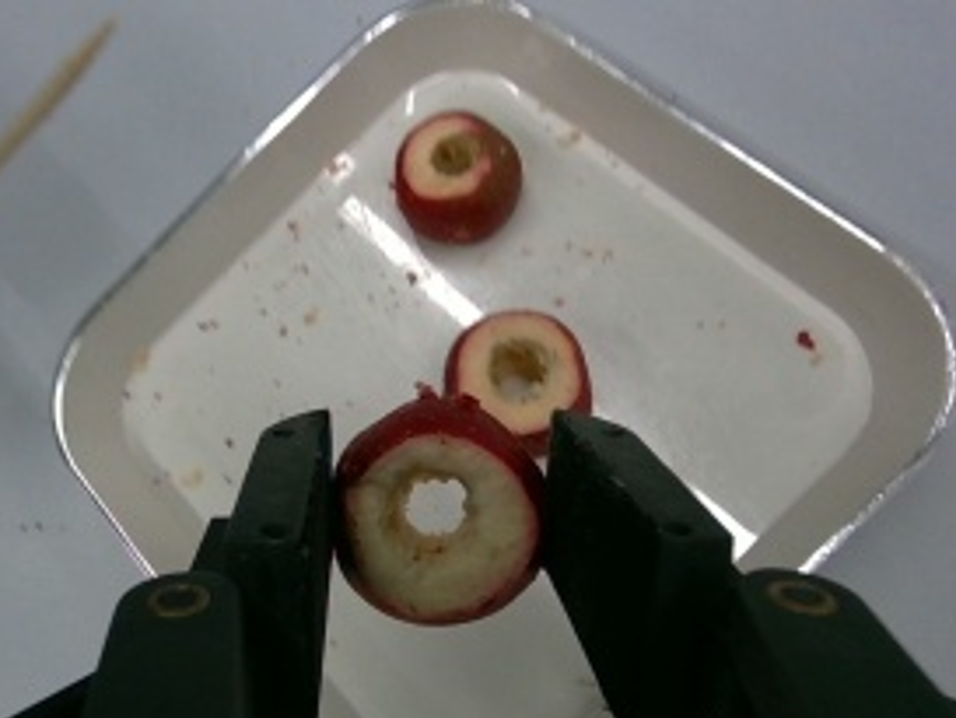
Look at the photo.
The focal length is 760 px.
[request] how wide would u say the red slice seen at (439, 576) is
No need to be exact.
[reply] 2 centimeters
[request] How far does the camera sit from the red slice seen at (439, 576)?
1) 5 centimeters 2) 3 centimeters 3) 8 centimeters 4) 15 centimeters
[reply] 3) 8 centimeters
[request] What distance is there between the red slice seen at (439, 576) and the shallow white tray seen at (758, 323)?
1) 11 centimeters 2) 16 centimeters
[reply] 1) 11 centimeters
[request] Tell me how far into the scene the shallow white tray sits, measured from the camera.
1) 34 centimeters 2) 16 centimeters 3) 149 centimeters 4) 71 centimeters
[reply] 2) 16 centimeters
